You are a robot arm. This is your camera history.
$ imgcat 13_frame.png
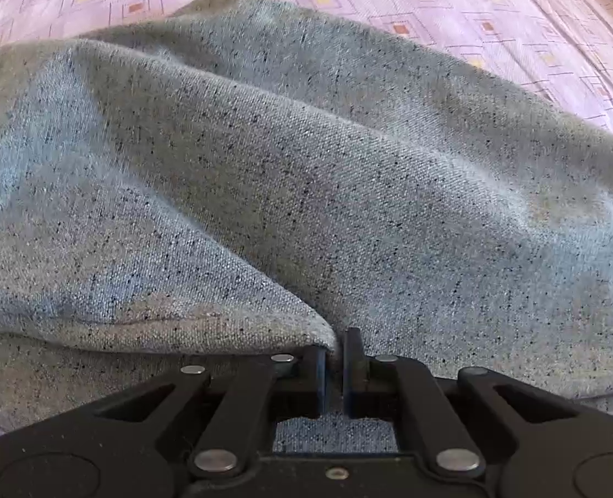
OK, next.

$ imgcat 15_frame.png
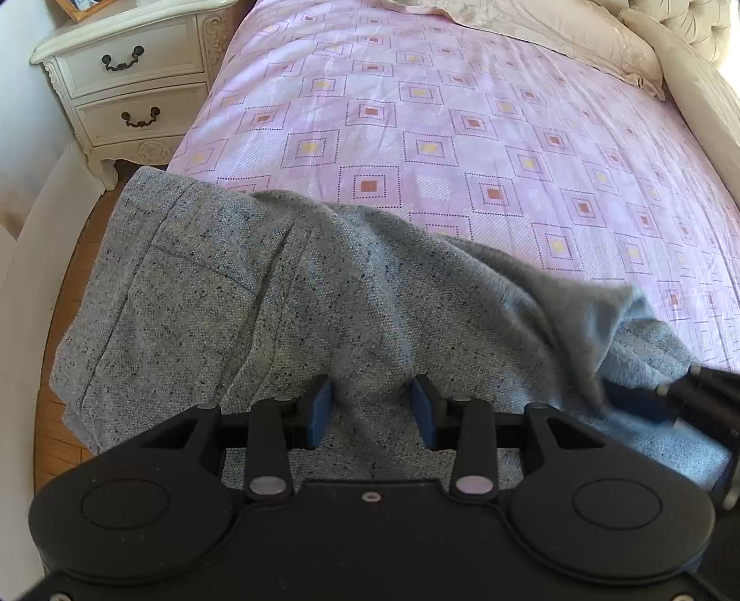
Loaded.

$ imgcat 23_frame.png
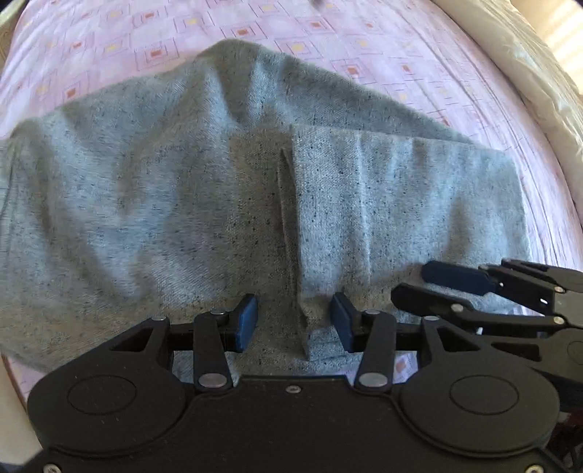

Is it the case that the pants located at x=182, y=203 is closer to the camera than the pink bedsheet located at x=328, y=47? Yes.
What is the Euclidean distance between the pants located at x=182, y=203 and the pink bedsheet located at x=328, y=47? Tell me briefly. roughly 215 mm
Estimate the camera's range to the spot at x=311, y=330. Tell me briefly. Somewhere near 140 mm.
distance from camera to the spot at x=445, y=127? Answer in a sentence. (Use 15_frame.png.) I'd estimate 243 mm.
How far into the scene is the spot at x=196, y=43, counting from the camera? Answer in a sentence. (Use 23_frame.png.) The camera is 192 mm from the spot at x=196, y=43.
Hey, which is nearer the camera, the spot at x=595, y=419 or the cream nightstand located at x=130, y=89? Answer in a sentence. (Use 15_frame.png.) It looks like the spot at x=595, y=419 is nearer.
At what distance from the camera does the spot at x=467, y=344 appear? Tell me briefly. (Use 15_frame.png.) Somewhere near 137 mm.
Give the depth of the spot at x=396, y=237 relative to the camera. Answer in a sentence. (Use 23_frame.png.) It's 171 mm away.
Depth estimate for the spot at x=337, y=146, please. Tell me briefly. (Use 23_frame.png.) Estimated at 162 mm.
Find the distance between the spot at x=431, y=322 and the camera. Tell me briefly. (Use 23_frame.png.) Around 87 mm.
